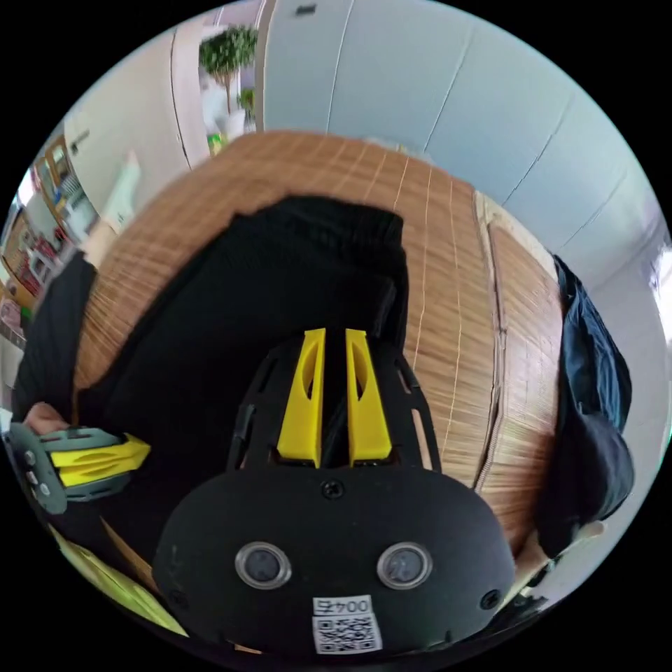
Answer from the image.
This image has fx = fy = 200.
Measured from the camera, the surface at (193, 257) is 9.3 inches away.
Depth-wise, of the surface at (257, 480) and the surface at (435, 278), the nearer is the surface at (257, 480).
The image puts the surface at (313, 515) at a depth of 1.5 inches.
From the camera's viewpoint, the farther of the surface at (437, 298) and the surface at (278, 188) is the surface at (278, 188).
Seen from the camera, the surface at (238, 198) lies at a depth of 11.6 inches.
